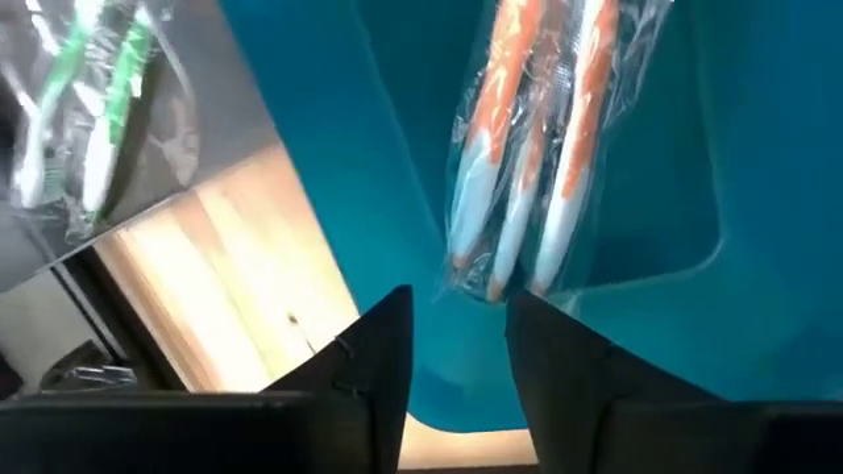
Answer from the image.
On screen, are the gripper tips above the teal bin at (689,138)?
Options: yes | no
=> no
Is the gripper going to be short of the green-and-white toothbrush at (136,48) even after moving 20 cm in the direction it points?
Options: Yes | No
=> No
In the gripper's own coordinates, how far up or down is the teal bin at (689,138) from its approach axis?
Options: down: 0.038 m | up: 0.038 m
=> up: 0.038 m
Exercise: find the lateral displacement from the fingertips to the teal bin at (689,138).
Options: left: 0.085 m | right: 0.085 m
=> right: 0.085 m
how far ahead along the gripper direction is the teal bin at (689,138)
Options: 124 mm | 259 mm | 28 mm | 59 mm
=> 59 mm
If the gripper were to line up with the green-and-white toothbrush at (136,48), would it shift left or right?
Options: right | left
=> left
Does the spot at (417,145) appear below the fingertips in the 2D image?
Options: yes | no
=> no
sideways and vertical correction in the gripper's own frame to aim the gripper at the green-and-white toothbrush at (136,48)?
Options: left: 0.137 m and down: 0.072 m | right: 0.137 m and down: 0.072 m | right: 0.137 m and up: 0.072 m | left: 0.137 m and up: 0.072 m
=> left: 0.137 m and up: 0.072 m
